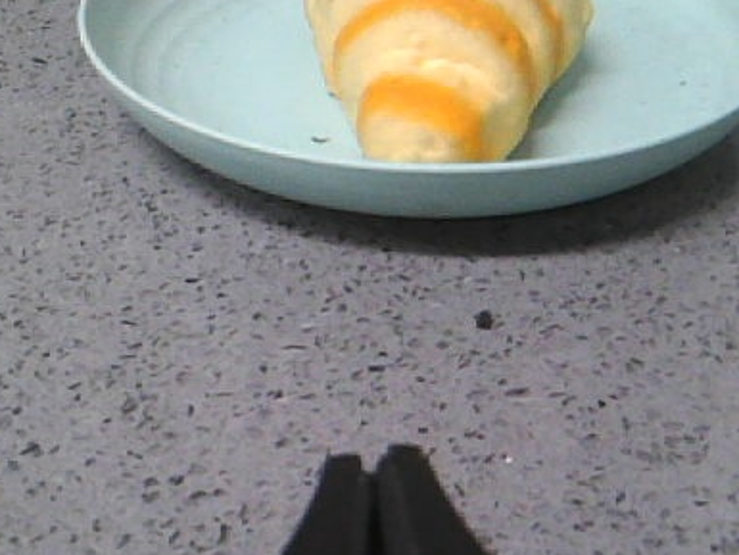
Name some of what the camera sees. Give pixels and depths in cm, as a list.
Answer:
- plate (202,39): 30.1 cm

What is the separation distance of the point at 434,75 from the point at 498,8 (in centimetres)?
2.8

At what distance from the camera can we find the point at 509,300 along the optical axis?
208 millimetres

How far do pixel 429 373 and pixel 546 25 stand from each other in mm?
110

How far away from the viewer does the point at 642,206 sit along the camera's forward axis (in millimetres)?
236

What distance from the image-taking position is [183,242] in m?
0.225

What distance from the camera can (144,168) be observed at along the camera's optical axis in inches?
9.89

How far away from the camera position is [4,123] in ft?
0.883

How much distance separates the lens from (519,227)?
0.755 ft

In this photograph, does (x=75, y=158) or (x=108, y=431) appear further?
(x=75, y=158)

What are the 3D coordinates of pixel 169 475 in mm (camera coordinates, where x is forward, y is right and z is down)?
(170, -36, 35)

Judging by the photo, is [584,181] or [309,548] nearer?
[309,548]

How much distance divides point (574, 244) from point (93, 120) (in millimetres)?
142

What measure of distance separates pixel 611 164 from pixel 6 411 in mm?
134

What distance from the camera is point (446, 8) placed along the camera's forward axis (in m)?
0.234

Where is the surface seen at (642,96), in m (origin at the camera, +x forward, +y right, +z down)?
(0.274, 0.080, -0.053)

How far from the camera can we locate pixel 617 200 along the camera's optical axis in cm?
23.8

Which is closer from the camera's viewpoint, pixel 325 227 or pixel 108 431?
pixel 108 431
